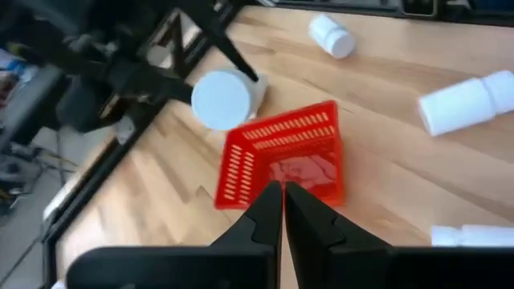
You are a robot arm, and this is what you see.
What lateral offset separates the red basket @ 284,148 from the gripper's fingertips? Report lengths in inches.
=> About 0.9 in to the right.
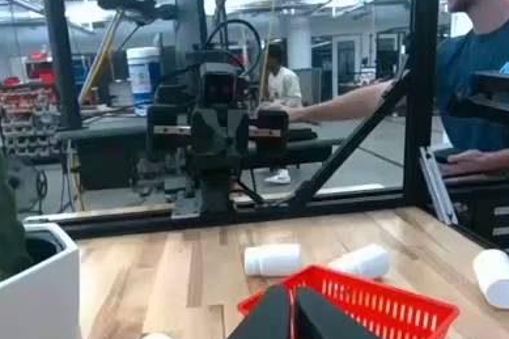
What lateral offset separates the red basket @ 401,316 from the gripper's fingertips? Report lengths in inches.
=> About 4.7 in to the right.
